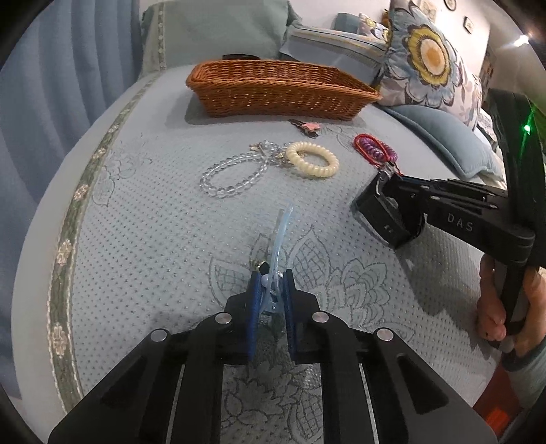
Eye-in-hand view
Between the point at (107,303) and the point at (392,75), the one more in the foreground is the point at (107,303).
The distance from the camera to the point at (400,312) comes out to 12.4 centimeters.
The camera depth at the point at (395,148) is 27.5 centimeters.
Behind the point at (214,230), at a greater camera distance, sits the point at (173,146), by 6.6 centimeters.
The camera depth at the point at (298,265) is 14.2 centimeters.
The Euclidean distance from the point at (395,148) to the point at (214,230) measures 29.7 centimeters.
